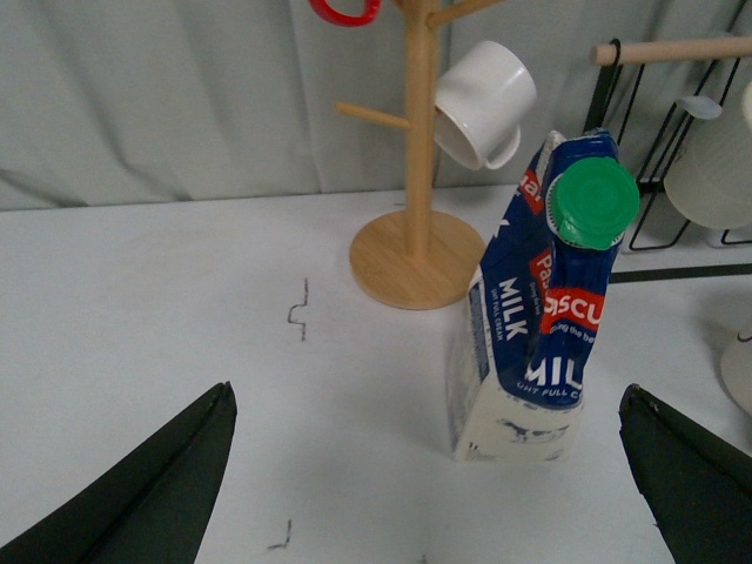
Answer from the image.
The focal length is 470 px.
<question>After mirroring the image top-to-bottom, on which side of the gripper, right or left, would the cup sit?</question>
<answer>right</answer>
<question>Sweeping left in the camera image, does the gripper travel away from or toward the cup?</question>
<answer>away from</answer>
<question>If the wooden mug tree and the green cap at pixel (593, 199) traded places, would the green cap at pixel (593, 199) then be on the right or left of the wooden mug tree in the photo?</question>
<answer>left</answer>
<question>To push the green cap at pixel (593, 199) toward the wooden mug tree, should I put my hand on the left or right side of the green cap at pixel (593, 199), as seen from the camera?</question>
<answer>right</answer>
